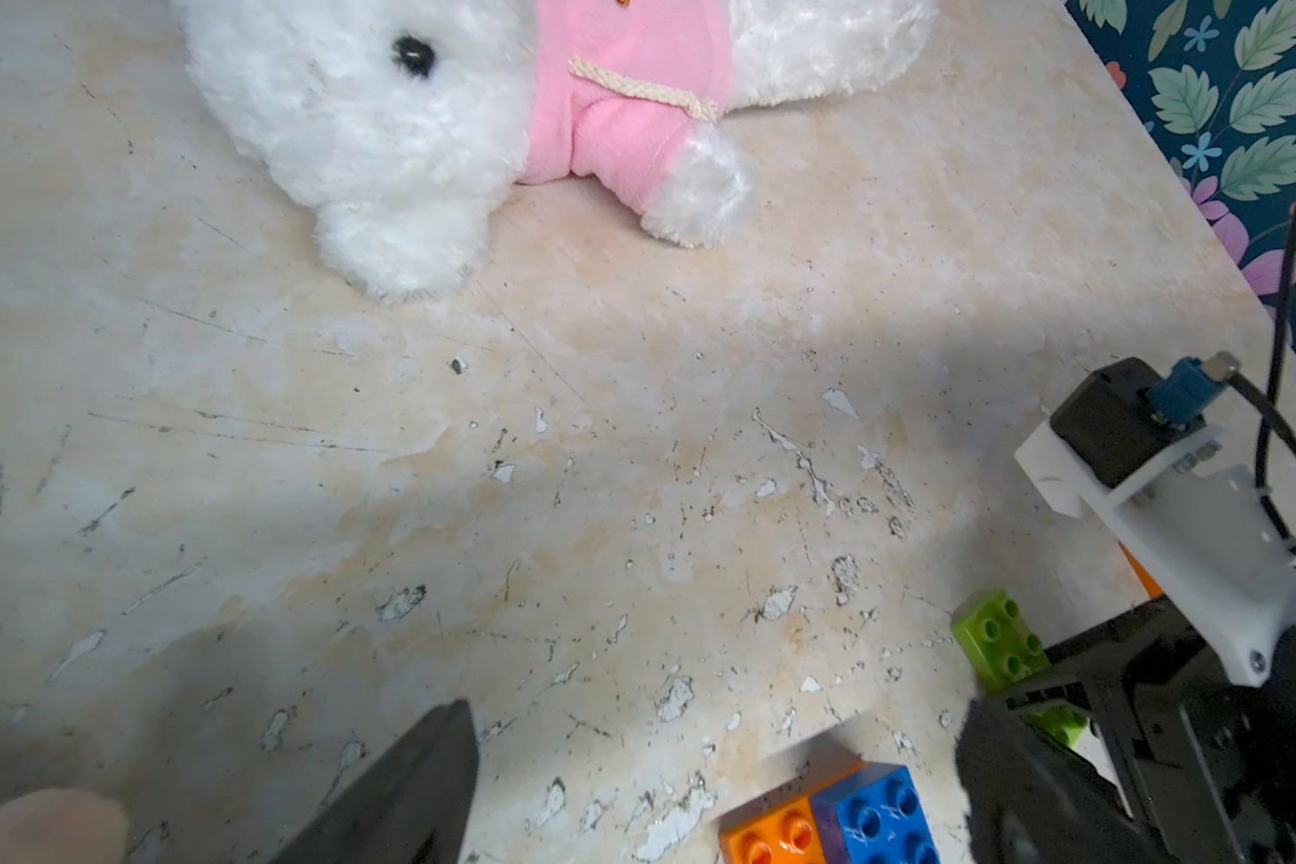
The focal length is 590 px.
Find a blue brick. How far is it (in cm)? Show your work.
Pixel: (877, 842)
Opposite edges: (826, 857), (926, 823)
Size in the image = √((926 - 826)² + (857 - 823)²) = 106 px
True size ≈ 3.5 cm
Depth = focal length · true size / size in the image = 590 · 3.5 / 106 = 19.5 cm
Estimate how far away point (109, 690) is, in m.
0.167
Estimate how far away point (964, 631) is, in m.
0.264
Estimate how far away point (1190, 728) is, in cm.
16.0
